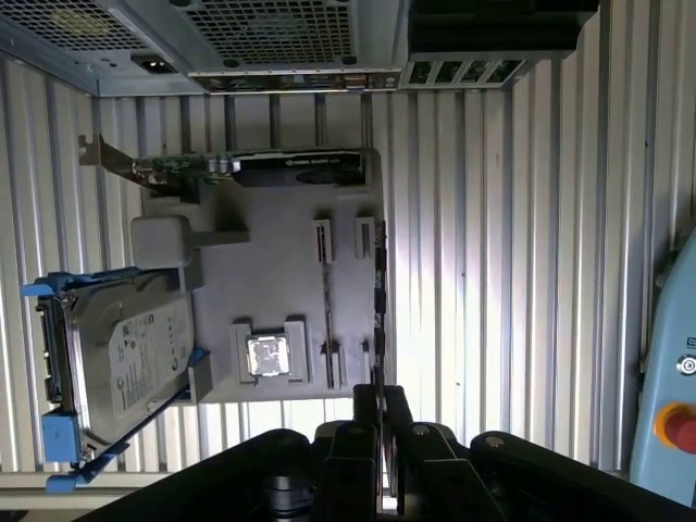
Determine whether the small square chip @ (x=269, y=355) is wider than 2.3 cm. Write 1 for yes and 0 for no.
1

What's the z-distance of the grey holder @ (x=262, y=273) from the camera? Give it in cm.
37.0

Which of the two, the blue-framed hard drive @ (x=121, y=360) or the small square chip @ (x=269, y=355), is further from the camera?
small square chip

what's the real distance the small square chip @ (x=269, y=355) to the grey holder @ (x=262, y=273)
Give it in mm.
70

